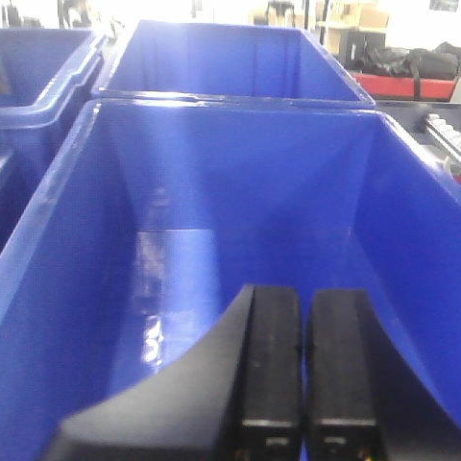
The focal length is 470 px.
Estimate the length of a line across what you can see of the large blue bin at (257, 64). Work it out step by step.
Actual span ≈ 33.4 cm
Endpoints: (114, 59), (343, 68)
Span in the image = √((343 − 114)² + (68 − 59)²) = 229 px
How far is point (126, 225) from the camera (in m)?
0.572
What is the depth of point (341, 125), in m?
0.574
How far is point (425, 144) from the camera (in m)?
1.020
